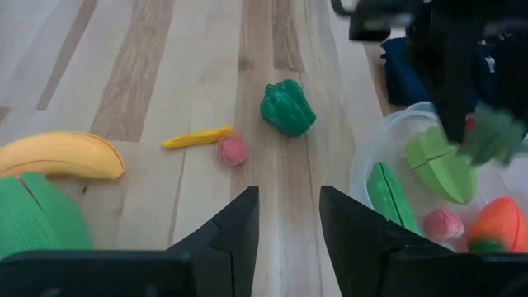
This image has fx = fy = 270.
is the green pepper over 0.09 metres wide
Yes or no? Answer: no
